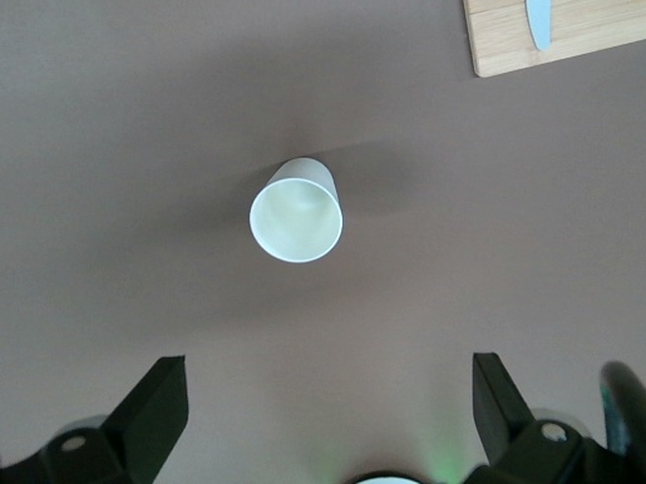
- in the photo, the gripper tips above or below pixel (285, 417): Above.
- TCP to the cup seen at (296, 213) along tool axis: 12 inches.
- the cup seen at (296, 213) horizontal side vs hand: Left.
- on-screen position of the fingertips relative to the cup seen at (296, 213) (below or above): Below.
